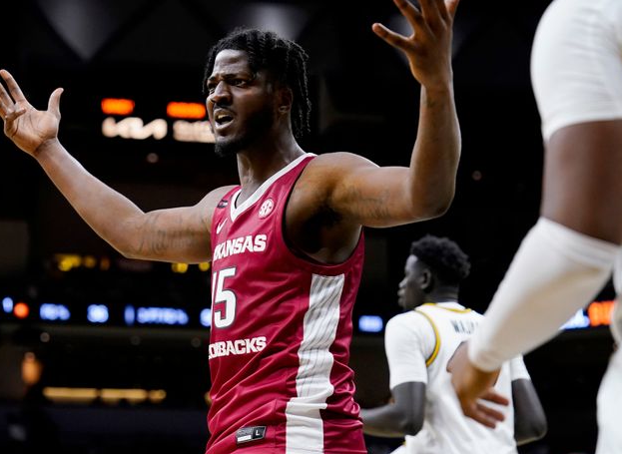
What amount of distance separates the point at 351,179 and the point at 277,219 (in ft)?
0.93

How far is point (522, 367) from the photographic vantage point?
4.62 metres

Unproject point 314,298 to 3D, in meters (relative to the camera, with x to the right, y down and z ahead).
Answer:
(0.01, 0.21, 3.02)

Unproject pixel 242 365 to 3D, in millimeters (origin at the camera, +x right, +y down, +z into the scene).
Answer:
(-202, 406, 3052)

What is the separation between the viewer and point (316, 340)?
302 cm

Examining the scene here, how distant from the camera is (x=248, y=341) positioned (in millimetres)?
3036

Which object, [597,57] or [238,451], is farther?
[238,451]

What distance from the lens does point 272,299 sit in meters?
3.02

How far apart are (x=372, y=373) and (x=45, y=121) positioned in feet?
60.5

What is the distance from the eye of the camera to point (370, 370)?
21764 mm

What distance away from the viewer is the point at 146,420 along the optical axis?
63.4 ft

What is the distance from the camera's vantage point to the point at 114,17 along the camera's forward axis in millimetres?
16095

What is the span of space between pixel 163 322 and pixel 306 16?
610cm

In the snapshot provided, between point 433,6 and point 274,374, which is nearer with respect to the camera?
point 433,6

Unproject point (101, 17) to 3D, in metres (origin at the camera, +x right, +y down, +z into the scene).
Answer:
(-3.23, -3.23, 16.08)

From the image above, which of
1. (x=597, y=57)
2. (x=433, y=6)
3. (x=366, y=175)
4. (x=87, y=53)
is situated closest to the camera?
(x=597, y=57)

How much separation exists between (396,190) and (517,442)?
2.29 m

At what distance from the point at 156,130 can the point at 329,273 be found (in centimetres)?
1362

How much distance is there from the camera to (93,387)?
72.7ft

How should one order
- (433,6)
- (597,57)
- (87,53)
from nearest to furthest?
(597,57), (433,6), (87,53)

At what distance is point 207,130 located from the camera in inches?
646

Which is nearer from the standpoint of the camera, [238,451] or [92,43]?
[238,451]

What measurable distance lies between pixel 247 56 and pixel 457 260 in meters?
1.83
